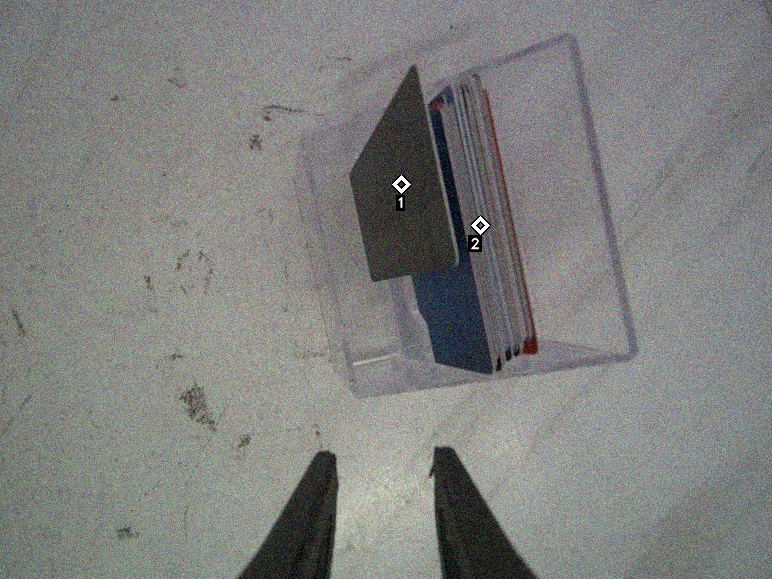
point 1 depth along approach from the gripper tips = 5.1 centimetres
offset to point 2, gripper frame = 3.1 centimetres right, 5.6 centimetres up and 3.9 centimetres forward
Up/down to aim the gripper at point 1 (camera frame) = up
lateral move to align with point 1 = 0.6 centimetres right
